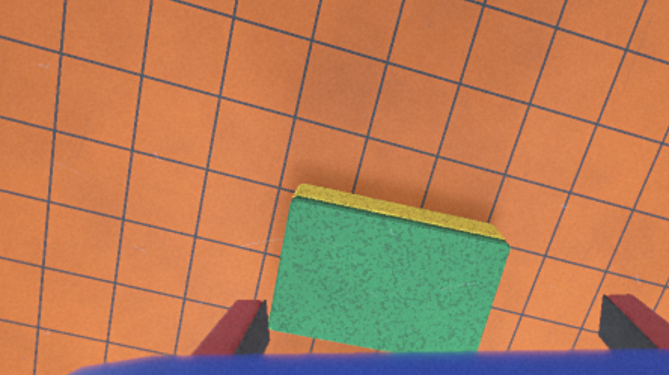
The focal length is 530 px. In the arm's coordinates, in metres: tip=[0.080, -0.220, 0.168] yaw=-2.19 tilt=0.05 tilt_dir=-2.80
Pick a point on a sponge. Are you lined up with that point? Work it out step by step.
Sponge: pixel (384, 274)
Spot straight below the gripper: (398, 191)
Offset right in the image ≈ -0.008 m
Offset up in the image ≈ -0.028 m
Image right, in the arm's axes = (cos(yaw), sin(yaw)) = (cos(-2.19), sin(-2.19)) = (-0.580, -0.814)
Image up, in the arm's axes = (-sin(yaw), cos(yaw)) = (0.814, -0.580)
Move = offset right × image right + offset up × image up = -0.008 × (-0.580, -0.814) + (-0.028) × (0.814, -0.580) = (-0.018, 0.023) m
Goal = tip + move = (0.080, -0.220) + (-0.018, 0.023) = (0.062, -0.197) m
Distance to move = √((-0.018)² + 0.023²) = 0.029 m
Lined up (within 0.02 m)? 0.029 ≥ 0.02, so no
